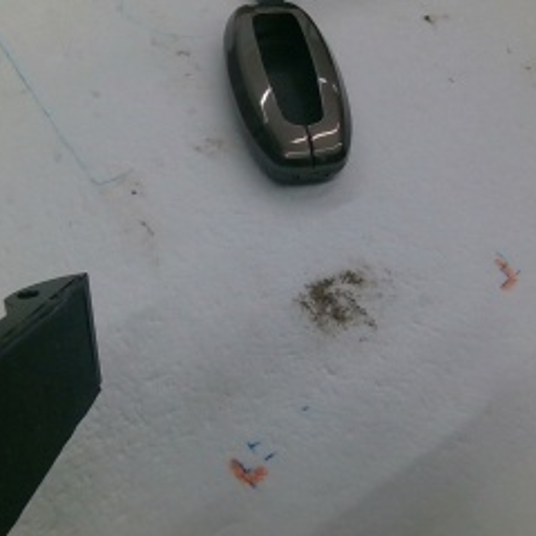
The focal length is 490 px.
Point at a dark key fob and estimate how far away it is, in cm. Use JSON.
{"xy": [286, 85], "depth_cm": 17.1}
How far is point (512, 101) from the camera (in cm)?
19.9
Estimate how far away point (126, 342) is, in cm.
13.6
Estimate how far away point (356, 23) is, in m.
0.221
